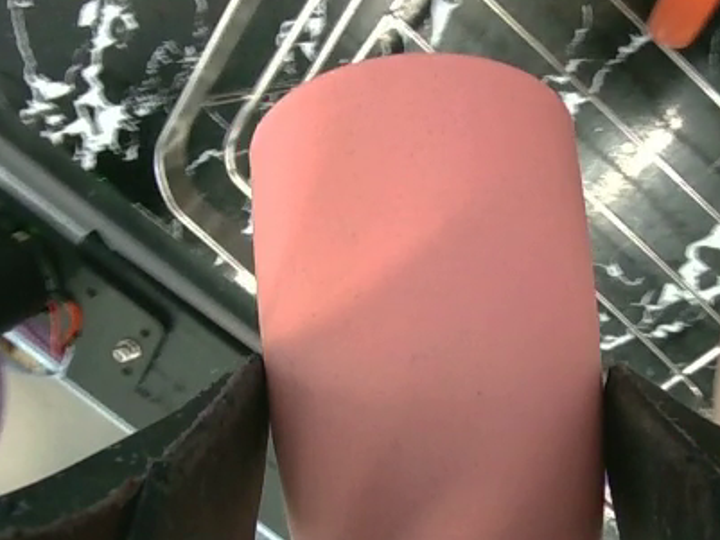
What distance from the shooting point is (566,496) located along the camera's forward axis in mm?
117

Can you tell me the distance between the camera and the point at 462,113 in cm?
13.3

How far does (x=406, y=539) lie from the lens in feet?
0.370

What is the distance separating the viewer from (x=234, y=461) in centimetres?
11.0

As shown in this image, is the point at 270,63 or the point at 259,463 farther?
the point at 270,63

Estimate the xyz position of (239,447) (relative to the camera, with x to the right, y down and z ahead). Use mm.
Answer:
(-19, 28, 114)

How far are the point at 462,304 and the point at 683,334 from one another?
0.761 ft

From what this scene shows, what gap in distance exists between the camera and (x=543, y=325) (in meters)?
0.124

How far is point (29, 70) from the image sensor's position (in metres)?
0.401

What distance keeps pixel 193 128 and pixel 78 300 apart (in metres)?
0.153

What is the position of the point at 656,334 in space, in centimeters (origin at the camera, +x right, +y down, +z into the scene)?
(13.9, 3.0, 31.6)

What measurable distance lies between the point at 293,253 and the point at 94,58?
0.959ft

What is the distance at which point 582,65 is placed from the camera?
0.912 feet

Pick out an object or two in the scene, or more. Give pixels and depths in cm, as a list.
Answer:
- pink cup [424,365]: 11.8 cm

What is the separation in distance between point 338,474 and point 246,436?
18mm

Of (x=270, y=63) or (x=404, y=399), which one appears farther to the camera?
(x=270, y=63)

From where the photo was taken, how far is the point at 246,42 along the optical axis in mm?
338

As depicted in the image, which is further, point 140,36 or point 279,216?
point 140,36
